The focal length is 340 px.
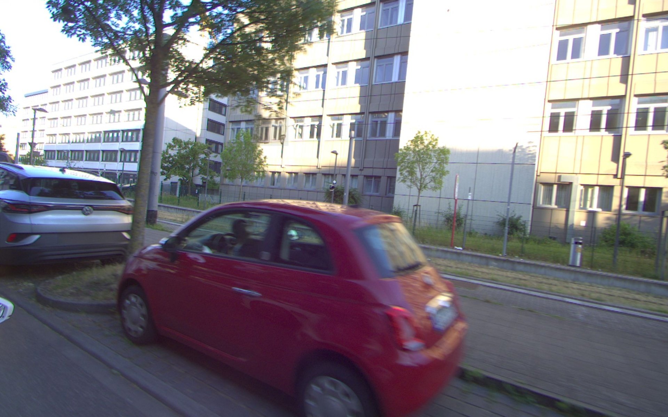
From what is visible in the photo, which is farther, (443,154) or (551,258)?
(443,154)

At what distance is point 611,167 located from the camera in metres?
20.8

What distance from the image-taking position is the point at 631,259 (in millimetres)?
14912

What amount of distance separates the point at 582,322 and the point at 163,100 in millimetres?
7052

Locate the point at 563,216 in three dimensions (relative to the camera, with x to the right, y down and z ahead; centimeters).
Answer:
(1466, -8, 2206)

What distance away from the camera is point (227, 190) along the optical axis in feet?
126

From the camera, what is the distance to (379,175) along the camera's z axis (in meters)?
28.8

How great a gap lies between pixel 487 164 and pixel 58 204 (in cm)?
2206

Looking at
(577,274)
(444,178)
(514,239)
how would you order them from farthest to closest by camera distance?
1. (444,178)
2. (514,239)
3. (577,274)

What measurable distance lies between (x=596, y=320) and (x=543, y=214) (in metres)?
19.6

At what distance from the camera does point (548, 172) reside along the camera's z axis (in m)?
22.6

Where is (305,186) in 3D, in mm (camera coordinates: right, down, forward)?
(-2947, -2993, 33417)

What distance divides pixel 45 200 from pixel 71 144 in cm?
7673

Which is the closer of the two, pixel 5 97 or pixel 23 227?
pixel 23 227

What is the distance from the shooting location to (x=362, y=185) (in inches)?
1170

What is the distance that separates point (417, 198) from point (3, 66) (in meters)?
21.7

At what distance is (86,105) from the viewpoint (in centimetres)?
6289

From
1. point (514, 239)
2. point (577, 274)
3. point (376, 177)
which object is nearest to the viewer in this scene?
point (577, 274)

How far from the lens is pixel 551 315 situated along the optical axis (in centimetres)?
554

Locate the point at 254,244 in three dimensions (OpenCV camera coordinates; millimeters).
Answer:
(-706, 219, 2992)

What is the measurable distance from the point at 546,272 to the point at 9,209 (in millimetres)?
15065

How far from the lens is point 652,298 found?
10518 millimetres

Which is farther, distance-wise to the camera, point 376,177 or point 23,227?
point 376,177
